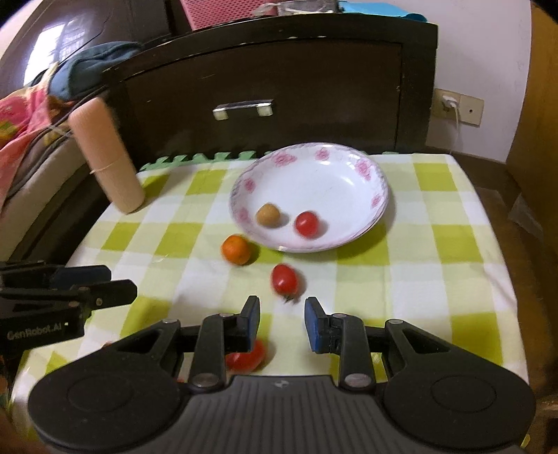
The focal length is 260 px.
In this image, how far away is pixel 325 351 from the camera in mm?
99

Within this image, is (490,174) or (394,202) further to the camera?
(490,174)

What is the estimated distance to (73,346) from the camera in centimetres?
22.7

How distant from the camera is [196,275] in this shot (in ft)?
0.91

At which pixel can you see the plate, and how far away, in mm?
[348, 182], 318 mm

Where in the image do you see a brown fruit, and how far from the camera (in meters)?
(267,215), 0.280 meters

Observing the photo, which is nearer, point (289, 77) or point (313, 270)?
point (313, 270)

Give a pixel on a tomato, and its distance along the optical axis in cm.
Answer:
[284,278], 23.5 cm

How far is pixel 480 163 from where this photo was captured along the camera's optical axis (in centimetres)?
64.6

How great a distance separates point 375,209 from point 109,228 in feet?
1.27

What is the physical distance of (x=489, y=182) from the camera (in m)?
0.68

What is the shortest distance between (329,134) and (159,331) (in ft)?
1.19

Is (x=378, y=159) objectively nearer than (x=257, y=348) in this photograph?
No

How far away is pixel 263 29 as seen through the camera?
0.836 feet

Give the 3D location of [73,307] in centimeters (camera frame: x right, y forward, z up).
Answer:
(-11.0, 10.3, -3.4)

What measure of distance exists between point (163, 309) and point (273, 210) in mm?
163

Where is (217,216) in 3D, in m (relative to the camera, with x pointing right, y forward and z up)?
(-0.082, 0.333, 0.035)

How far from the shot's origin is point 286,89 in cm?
32.3

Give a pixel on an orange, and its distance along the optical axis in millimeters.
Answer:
[236, 249], 266 millimeters

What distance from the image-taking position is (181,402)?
0.05 m

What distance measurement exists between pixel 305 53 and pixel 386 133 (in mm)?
164
